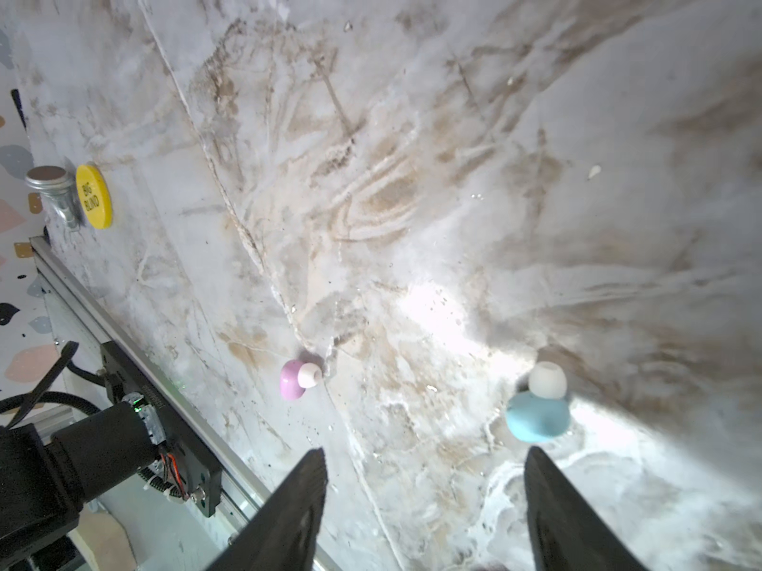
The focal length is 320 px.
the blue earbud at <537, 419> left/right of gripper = right
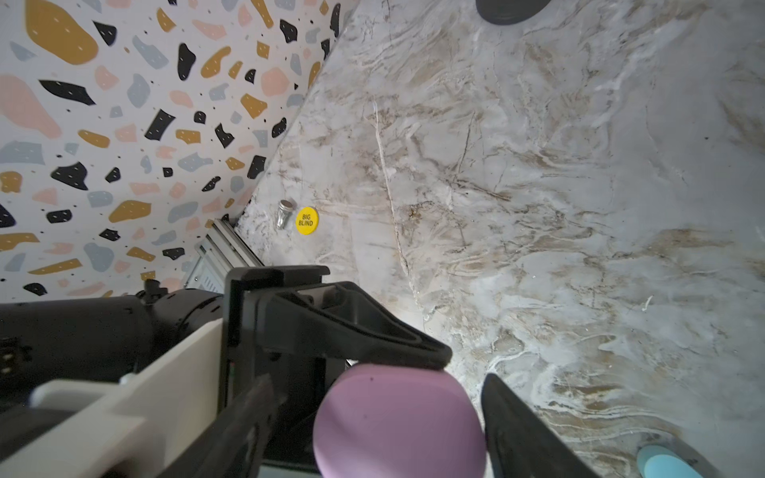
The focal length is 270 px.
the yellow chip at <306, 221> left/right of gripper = left
